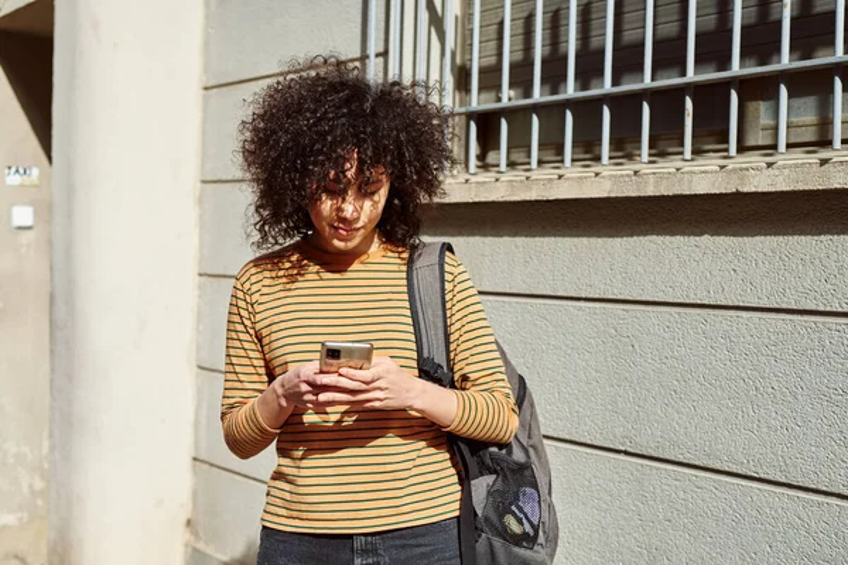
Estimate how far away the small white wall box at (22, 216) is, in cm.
592.2
